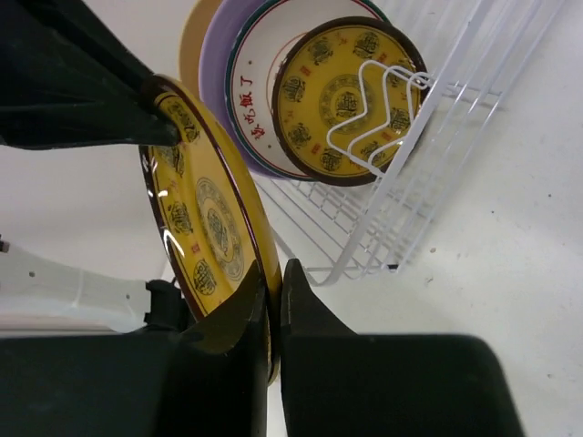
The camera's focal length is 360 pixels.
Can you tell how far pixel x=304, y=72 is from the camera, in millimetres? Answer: 330 mm
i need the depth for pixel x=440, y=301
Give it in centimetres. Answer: 30.9 cm
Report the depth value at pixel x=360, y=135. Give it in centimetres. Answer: 35.8 cm
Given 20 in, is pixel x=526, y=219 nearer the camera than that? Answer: yes
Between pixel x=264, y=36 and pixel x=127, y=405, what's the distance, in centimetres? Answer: 35.5 cm
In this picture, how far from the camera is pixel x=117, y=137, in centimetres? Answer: 18.1 cm
